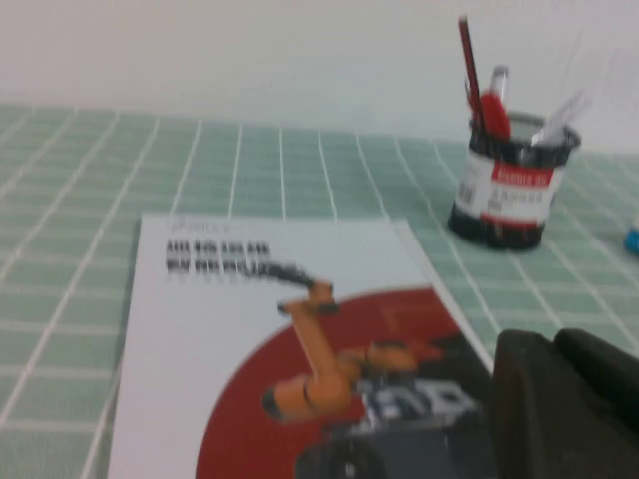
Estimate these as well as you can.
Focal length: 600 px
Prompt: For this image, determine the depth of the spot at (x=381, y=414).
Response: 345 millimetres.

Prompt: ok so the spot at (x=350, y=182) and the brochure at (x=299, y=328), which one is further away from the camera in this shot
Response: The spot at (x=350, y=182).

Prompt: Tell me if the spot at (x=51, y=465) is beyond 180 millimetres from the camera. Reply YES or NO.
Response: YES.

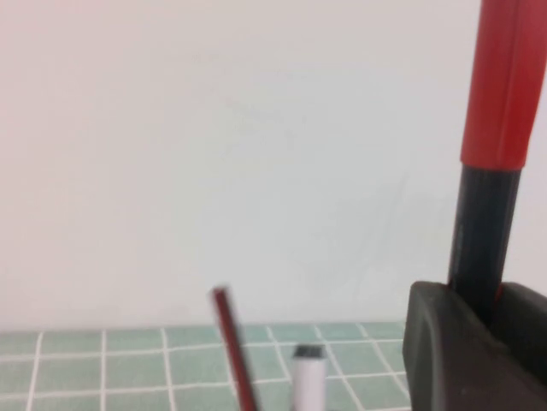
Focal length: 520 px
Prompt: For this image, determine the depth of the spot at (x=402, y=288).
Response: 542 millimetres.

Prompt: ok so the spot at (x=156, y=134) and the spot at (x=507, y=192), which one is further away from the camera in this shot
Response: The spot at (x=156, y=134).

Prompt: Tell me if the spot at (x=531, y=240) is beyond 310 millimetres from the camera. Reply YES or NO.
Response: YES.

